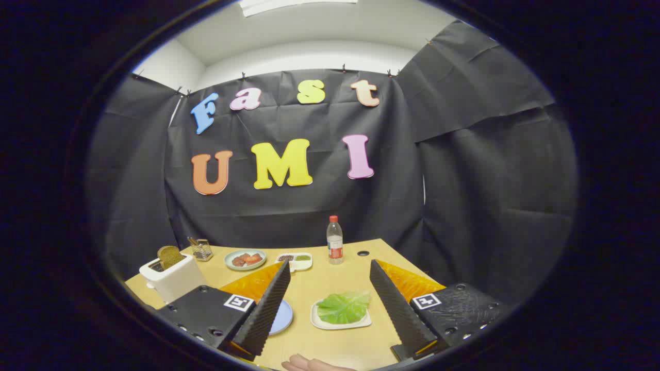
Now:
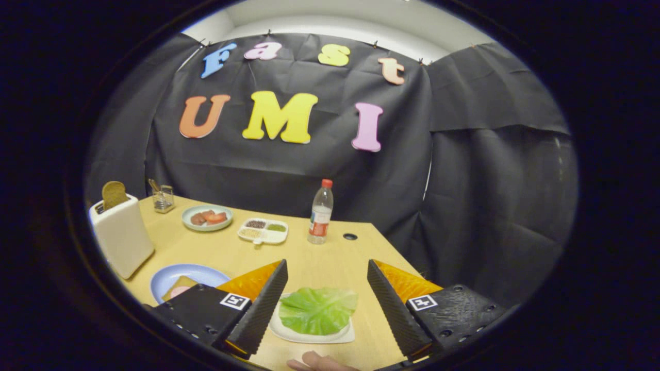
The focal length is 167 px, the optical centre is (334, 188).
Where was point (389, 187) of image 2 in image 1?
[390, 204]
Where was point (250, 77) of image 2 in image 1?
[243, 129]
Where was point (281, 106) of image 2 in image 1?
[280, 155]
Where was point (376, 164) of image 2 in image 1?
[374, 186]
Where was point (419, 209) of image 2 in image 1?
[423, 215]
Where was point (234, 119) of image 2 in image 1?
[243, 173]
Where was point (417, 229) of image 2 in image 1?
[426, 233]
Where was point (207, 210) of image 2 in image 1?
[243, 253]
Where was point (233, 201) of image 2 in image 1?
[262, 243]
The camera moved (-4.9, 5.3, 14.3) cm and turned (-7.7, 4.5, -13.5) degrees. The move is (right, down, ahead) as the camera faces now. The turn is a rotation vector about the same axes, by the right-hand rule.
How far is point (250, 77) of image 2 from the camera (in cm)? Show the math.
In image 1: (243, 129)
Lens distortion: too large to triangulate
Depth by eye ≈ 64.5 cm
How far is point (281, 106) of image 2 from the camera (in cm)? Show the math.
In image 1: (280, 155)
Lens distortion: too large to triangulate
Depth by eye ≈ 72.6 cm
